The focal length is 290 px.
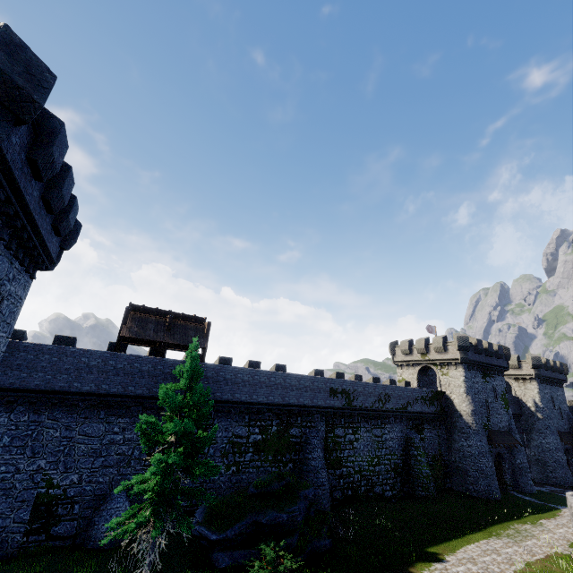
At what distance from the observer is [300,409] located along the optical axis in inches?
983

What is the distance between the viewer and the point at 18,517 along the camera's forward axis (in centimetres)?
1530

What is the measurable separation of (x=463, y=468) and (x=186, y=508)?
2939 cm

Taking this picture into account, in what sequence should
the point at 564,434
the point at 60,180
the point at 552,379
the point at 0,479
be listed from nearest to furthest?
the point at 60,180 → the point at 0,479 → the point at 564,434 → the point at 552,379

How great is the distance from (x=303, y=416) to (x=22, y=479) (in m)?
18.6

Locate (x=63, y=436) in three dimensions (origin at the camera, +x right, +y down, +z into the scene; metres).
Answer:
(-13.24, 8.89, 16.98)

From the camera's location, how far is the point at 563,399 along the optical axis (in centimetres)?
4709

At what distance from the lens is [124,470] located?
59.3 feet

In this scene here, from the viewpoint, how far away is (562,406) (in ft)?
152

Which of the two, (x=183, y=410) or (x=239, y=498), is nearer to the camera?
(x=183, y=410)

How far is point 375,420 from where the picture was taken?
29.4m

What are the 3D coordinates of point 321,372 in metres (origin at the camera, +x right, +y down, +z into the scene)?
(3.97, 9.69, 32.12)

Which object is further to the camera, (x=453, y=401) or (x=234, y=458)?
(x=453, y=401)

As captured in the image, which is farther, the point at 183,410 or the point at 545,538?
the point at 545,538

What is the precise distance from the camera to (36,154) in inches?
360

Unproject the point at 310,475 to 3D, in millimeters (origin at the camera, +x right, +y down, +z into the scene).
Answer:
(1928, 15387, 23281)

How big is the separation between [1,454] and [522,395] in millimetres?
60863

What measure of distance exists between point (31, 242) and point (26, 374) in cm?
944

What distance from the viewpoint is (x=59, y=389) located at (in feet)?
55.9

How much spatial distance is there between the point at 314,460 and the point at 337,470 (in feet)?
11.8

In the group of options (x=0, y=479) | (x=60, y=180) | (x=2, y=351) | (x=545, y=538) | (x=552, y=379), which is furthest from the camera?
(x=552, y=379)

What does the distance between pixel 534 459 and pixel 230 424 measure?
47196 millimetres

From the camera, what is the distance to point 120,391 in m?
18.6
